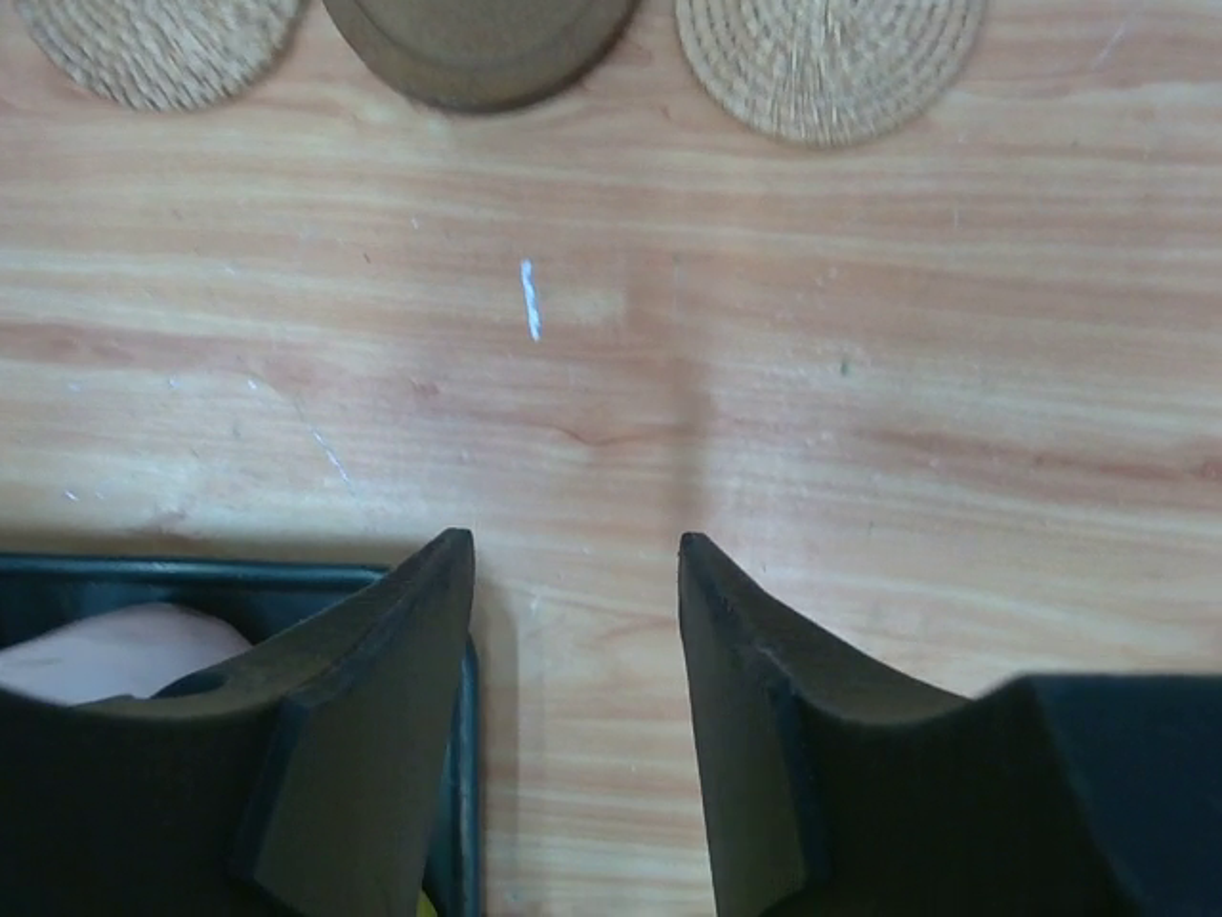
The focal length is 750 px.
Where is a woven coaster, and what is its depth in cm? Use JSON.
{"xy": [812, 71], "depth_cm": 23.5}
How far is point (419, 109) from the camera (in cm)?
25.0
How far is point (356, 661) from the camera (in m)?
0.08
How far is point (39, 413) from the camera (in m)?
0.27
